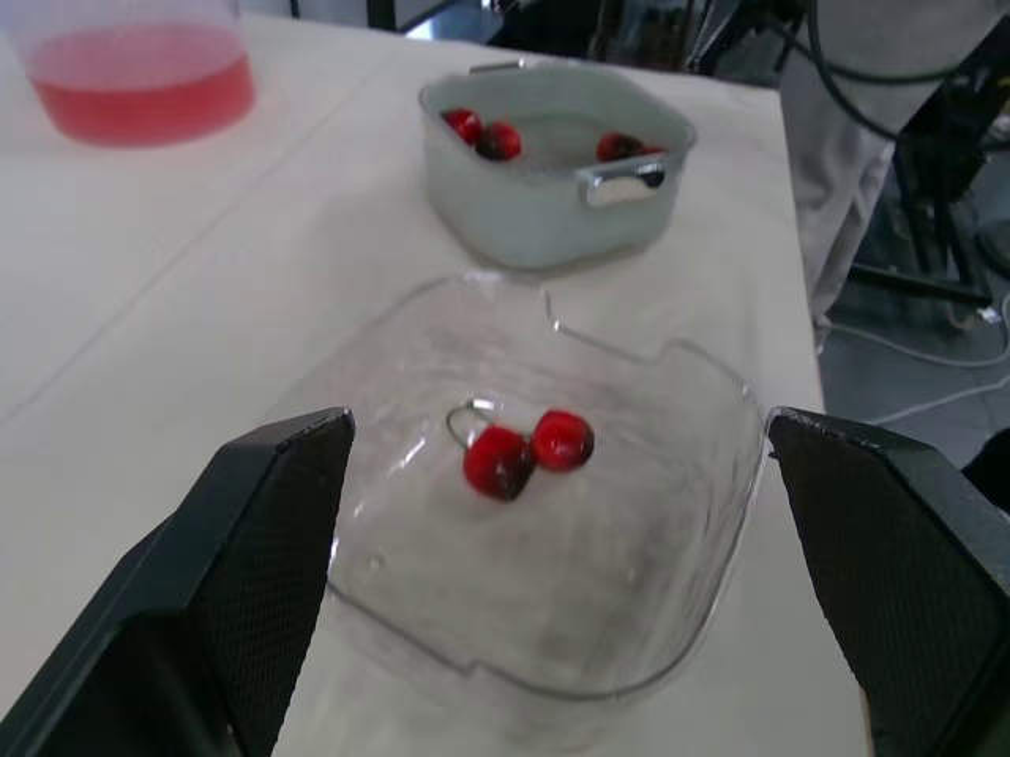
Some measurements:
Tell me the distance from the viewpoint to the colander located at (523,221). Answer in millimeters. 355
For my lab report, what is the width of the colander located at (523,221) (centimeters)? 16.6
